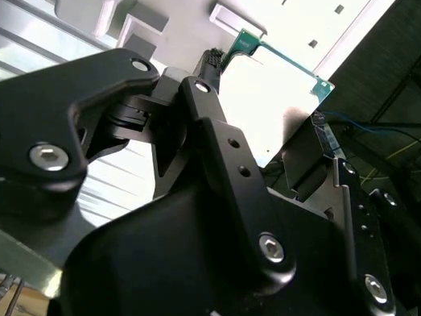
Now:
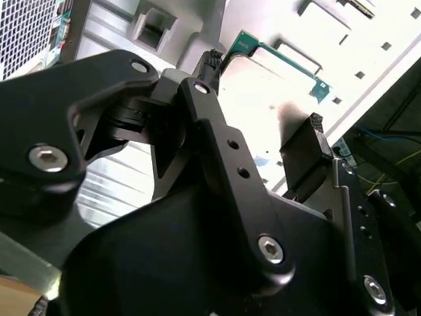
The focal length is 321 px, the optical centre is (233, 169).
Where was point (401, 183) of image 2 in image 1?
[391, 178]
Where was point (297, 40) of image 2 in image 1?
[235, 0]
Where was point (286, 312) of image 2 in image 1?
on the gripper
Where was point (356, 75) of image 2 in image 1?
[309, 43]
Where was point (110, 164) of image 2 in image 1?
hidden
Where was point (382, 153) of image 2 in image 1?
[372, 147]
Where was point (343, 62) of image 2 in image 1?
[292, 27]
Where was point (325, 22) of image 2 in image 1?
out of view
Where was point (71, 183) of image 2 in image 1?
on the gripper
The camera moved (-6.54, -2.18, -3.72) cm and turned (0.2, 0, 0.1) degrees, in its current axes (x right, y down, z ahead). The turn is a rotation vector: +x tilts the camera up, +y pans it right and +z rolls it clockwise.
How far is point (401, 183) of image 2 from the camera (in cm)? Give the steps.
In image 1: (391, 178)
Lens distortion: small
With the camera's turn undone = (391, 178) rotated by (-0.2, 0, -0.1) degrees = (391, 179)
Disparity in x = 391 - 401 = -10 px
Pixels from centre = 391 - 233 = 158 px
Depth = (focal length * move right - pixels from centre * move ahead) / disparity = (321 * (-6.54) - 158 * (-3.72)) / (-10) = (-2099.34 - (-587.76)) / (-10) = -1511.58 / (-10) = 151.2 cm
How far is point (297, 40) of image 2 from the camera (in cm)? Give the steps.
In image 1: (235, 0)
Lens distortion: small
With the camera's turn undone = (235, 0) rotated by (-0.2, 0, -0.1) degrees = (235, 1)
Disparity in x = 235 - 297 = -62 px
Pixels from centre = 235 - 233 = 2 px
Depth = (focal length * move right - pixels from centre * move ahead) / disparity = (321 * (-6.54) - 2 * (-3.72)) / (-62) = (-2099.34 - (-7.44)) / (-62) = -2091.9 / (-62) = 33.7 cm
